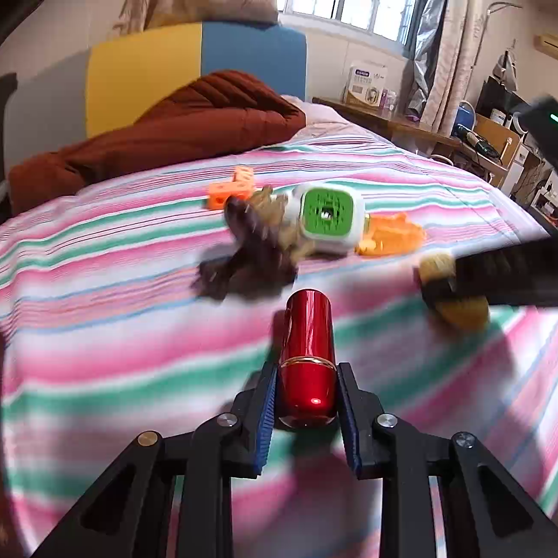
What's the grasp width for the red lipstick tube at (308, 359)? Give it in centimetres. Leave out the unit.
2.4

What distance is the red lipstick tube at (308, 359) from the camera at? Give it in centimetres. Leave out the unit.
10.8

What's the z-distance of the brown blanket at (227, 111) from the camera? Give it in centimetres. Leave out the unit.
28.4

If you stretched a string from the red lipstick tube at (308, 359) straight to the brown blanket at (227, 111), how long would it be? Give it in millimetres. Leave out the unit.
352

